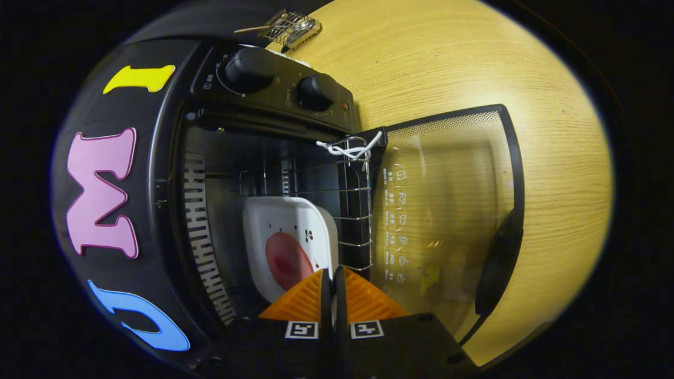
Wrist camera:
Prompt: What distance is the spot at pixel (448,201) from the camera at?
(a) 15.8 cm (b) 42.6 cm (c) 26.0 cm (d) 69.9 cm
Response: a

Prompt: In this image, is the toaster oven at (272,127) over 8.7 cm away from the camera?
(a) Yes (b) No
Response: a

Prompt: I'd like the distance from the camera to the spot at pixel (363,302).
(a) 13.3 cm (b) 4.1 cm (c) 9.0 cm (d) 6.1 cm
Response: c

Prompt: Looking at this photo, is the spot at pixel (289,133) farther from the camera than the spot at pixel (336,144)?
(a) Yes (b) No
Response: b

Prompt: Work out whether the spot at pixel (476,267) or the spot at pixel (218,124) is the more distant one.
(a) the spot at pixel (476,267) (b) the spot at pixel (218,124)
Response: a

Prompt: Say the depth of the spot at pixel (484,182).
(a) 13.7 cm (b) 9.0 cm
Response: a

